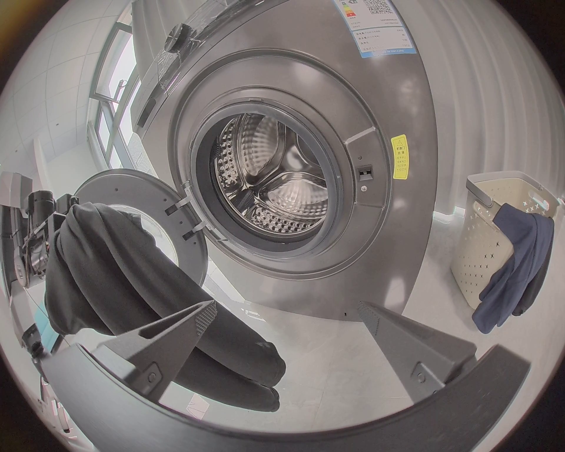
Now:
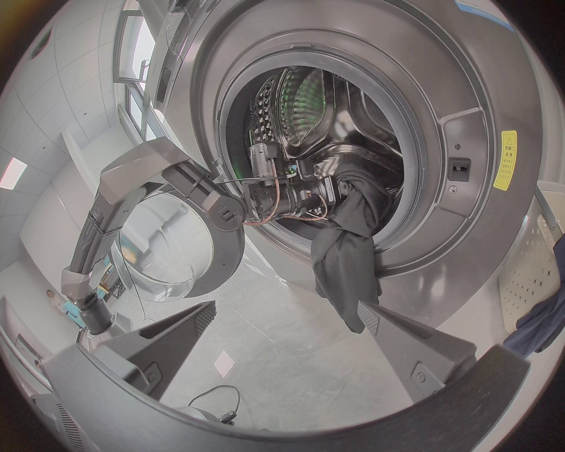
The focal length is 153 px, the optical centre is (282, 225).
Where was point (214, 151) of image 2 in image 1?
[183, 175]
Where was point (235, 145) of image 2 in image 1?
[203, 171]
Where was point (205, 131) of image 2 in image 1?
[178, 157]
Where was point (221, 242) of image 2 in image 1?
[186, 259]
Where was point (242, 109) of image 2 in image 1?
[210, 141]
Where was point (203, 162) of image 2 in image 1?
[173, 185]
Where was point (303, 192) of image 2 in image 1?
moved
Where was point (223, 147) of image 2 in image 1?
[193, 172]
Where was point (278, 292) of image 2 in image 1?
[244, 314]
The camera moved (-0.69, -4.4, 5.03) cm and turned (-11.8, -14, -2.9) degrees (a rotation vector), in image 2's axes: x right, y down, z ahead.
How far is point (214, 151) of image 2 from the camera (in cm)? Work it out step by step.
In image 1: (183, 175)
Lens distortion: too large to triangulate
Depth ≈ 28.5 cm
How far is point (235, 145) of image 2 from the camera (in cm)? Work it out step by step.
In image 1: (203, 171)
Lens distortion: too large to triangulate
Depth ≈ 26.4 cm
